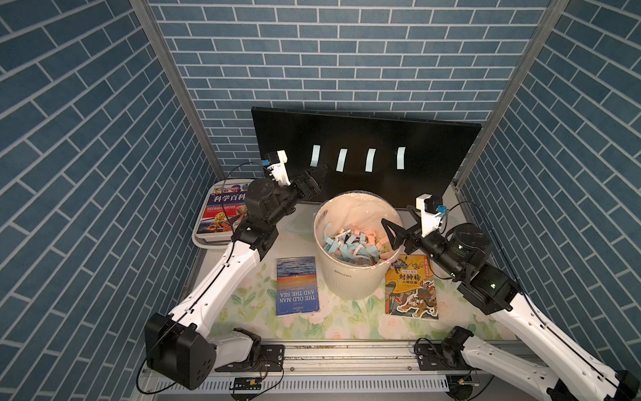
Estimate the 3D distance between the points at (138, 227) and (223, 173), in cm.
53.9
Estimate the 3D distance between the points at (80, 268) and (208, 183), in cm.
61.9
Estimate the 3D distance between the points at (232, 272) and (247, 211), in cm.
12.8
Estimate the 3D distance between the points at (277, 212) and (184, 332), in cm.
29.6
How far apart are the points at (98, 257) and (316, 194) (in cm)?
54.0
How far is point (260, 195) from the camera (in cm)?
51.3
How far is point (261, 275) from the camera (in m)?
0.925
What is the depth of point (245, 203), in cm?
50.5
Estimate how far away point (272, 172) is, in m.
0.611
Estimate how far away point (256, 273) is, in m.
0.928
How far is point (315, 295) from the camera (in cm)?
86.5
